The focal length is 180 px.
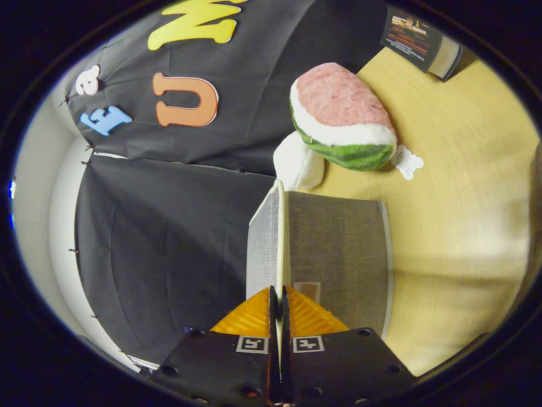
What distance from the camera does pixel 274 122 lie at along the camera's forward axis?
65.7 centimetres

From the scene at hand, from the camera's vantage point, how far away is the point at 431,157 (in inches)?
6.50

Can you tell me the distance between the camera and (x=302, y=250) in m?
0.170

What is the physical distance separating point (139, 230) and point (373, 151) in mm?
1190

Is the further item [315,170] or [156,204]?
[156,204]

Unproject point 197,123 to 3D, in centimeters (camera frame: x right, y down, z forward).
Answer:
(-33.2, -40.7, 69.1)

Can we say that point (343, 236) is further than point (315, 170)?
No

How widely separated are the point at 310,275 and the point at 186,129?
2.845 ft

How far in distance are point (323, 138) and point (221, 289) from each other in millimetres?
1041

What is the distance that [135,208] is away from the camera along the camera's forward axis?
0.893m

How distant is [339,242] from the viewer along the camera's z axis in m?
0.188

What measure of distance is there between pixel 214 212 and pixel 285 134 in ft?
1.967

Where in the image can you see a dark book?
(420, 42)

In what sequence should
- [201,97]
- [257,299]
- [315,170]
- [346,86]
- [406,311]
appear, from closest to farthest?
[257,299] < [406,311] < [346,86] < [315,170] < [201,97]

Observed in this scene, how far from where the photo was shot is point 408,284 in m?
0.169

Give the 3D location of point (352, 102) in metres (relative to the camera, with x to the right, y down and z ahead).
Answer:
(0.106, -0.158, 0.189)

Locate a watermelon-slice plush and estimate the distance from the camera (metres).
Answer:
[341, 116], 0.202 metres

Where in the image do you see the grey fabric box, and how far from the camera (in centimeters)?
(338, 254), 18.2 centimeters

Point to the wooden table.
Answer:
(459, 226)

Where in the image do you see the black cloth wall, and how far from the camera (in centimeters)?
(160, 243), 90.0 centimeters

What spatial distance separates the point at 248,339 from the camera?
62mm

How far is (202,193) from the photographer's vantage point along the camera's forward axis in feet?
3.216
